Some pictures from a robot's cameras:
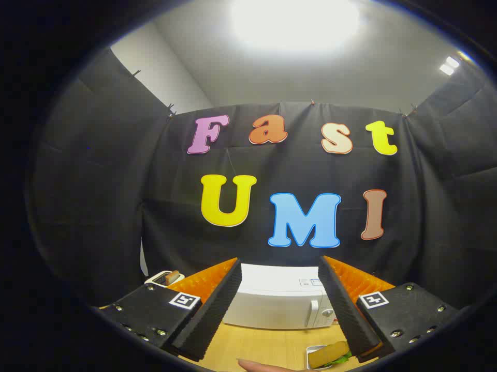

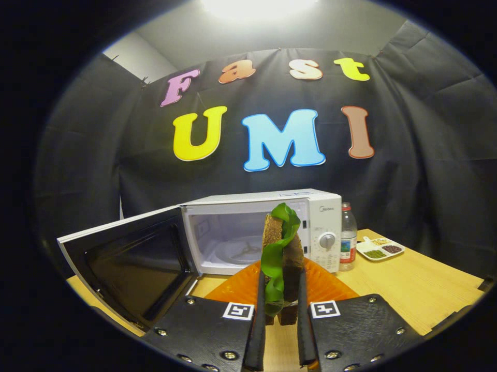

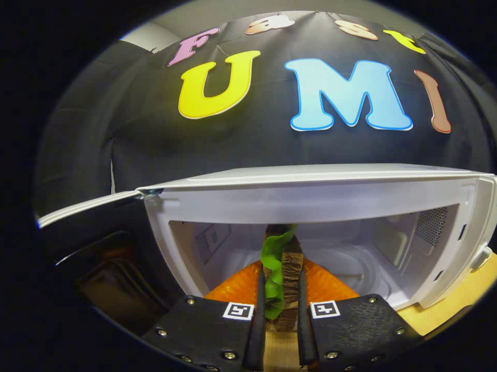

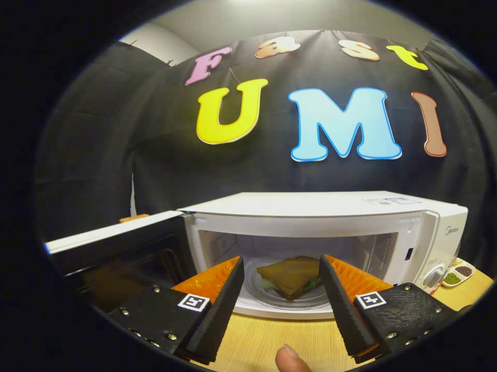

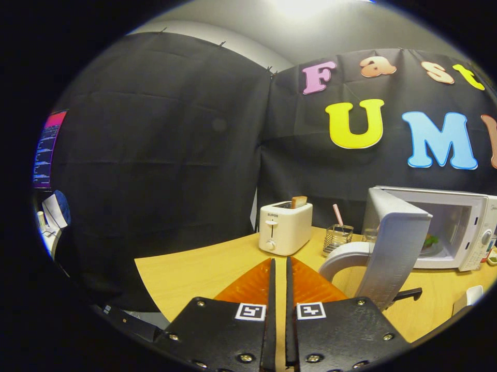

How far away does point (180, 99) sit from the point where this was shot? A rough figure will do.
Roughly 0.73 m from the viewpoint.
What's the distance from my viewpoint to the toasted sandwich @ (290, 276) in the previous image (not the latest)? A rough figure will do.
Roughly 0.24 m from the viewpoint.
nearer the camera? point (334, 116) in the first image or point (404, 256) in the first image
I'd say point (404, 256) in the first image.
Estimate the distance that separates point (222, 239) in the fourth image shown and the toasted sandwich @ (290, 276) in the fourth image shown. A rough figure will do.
0.16 m or so.
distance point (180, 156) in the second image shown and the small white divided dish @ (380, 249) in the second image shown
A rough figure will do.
Around 0.94 m, point to point.
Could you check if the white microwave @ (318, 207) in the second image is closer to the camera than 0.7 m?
yes
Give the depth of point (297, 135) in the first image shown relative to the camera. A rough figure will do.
About 0.88 m.
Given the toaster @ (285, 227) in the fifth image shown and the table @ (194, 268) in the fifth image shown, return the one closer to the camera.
The table sits closer.
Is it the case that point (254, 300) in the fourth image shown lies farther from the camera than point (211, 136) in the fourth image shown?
no
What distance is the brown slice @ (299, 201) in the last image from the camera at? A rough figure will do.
The brown slice @ (299, 201) in the last image sits about 0.53 m away.
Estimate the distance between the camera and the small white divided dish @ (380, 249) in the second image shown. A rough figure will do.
I'd say 0.37 m.
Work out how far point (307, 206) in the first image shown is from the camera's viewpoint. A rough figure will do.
Depth: 0.75 m.
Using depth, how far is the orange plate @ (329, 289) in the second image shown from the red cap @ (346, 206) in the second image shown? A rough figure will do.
About 0.34 m, straight-line.
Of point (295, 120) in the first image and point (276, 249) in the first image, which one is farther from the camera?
Point (295, 120) in the first image is deeper.
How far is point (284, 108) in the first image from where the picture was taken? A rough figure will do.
Estimated at 0.98 m.
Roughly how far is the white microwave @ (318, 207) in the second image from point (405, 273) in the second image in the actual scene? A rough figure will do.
~0.32 m
